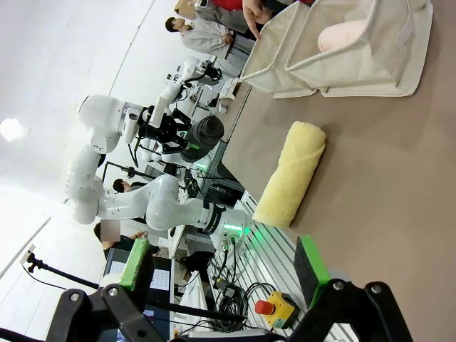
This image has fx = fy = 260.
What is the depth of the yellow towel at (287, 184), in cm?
51.0
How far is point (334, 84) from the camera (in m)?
0.456
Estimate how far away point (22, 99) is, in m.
3.508
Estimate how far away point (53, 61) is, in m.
3.587
